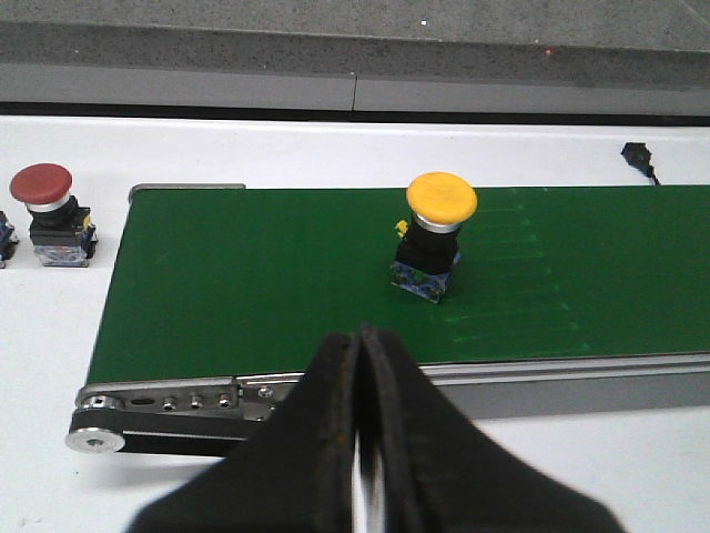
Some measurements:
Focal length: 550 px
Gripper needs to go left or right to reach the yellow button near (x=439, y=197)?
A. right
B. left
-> A
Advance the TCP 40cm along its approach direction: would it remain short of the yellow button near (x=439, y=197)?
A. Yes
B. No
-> B
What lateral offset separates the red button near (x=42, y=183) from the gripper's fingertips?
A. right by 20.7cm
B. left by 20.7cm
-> B
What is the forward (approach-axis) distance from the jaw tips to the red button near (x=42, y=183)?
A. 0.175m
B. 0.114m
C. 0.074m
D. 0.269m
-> D
